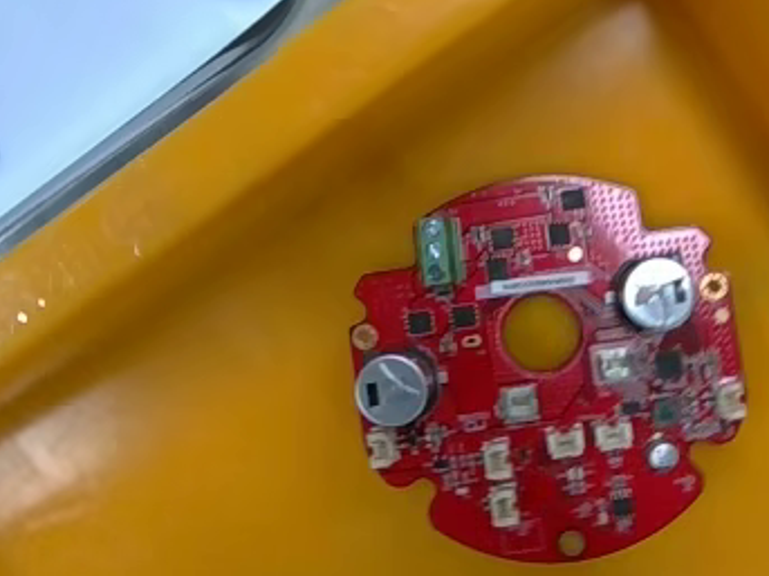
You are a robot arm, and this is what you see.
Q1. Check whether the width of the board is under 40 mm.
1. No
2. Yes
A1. 1.

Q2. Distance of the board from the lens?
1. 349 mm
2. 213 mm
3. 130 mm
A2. 2.

